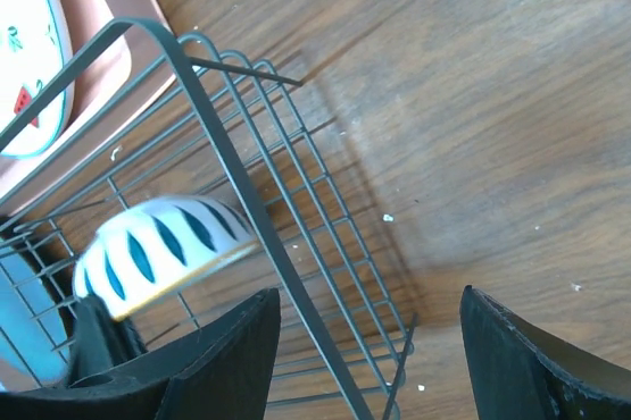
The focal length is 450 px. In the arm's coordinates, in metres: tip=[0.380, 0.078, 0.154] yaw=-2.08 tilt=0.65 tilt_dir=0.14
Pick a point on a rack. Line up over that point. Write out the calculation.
Rack: pixel (296, 288)
Spot straight below the gripper: (469, 191)
Error right in the image ≈ -0.049 m
Error up in the image ≈ -0.023 m
Image right, in the arm's axes = (cos(yaw), sin(yaw)) = (cos(-2.08), sin(-2.08)) = (-0.487, -0.873)
Image up, in the arm's axes = (-sin(yaw), cos(yaw)) = (0.873, -0.487)
Move = error right × image right + error up × image up = -0.049 × (-0.487, -0.873) + (-0.023) × (0.873, -0.487) = (0.004, 0.054) m
Goal = tip + move = (0.380, 0.078) + (0.004, 0.054) = (0.384, 0.132) m
Length of the move = √(0.004² + 0.054²) = 0.054 m
Lined up to begin with (within 0.02 m)? 0.054 ≥ 0.02, so no
